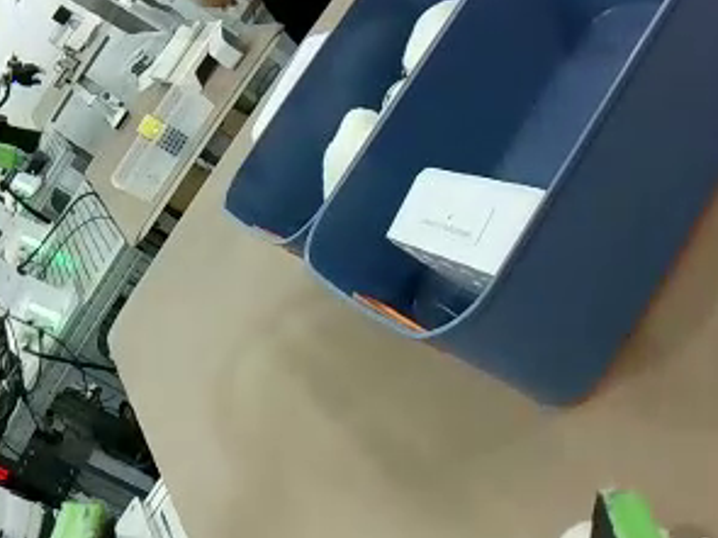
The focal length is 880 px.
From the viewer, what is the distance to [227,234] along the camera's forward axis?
0.94 m

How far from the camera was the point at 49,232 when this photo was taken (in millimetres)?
2740

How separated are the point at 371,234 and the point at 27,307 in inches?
61.95

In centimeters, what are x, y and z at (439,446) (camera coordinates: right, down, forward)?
(4.6, 10.1, 49.3)

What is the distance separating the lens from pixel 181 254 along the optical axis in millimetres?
1038

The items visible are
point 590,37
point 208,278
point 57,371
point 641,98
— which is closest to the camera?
point 641,98

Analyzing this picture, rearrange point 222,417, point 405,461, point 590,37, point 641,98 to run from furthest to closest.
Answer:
point 222,417
point 590,37
point 405,461
point 641,98

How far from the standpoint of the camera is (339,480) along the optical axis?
0.55 m

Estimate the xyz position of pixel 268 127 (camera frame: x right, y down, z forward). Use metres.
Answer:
(-0.074, -0.117, 0.721)

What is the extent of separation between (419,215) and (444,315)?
89 mm

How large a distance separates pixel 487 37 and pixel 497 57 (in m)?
0.01

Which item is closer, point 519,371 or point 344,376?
point 519,371

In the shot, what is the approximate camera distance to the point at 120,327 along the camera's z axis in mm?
1072

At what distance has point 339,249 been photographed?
545 millimetres

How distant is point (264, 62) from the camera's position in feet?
6.07

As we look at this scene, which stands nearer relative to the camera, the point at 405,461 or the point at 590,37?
the point at 405,461

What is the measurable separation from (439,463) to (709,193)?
0.679 feet

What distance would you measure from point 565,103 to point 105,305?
1.59 meters

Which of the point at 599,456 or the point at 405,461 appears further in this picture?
the point at 405,461

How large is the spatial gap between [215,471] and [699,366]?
0.42 meters

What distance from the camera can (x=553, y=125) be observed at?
559 millimetres

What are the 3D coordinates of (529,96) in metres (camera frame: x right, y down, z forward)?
(0.115, -0.116, 0.577)

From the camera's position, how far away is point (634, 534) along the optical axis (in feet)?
0.43
